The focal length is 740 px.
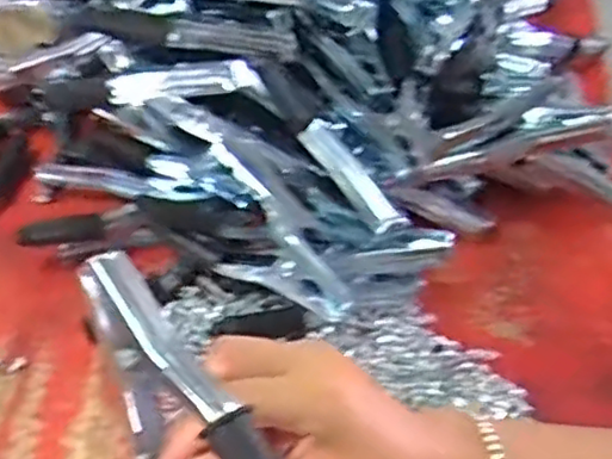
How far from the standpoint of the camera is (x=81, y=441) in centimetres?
43.4

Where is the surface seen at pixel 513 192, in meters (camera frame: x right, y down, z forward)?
(0.156, -0.028, 0.619)

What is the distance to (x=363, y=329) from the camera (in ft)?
1.684

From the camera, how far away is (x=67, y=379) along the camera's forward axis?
45.9cm

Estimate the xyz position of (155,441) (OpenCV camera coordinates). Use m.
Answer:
(-0.065, 0.092, 0.315)

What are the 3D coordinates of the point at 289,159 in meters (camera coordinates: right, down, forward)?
(-0.013, -0.050, 0.532)

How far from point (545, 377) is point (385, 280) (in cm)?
11.9

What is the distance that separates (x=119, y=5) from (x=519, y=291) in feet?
1.145

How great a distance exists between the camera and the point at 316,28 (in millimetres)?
579

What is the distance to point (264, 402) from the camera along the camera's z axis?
0.981 feet

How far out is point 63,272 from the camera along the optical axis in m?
0.513

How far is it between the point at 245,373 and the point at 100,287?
70 millimetres

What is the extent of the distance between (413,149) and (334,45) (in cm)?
11.1

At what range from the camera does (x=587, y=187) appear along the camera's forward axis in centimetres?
61.1

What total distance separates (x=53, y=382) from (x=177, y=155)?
0.187m

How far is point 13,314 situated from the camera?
49.1cm

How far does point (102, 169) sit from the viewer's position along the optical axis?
0.545 meters

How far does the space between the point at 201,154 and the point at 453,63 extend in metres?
0.223
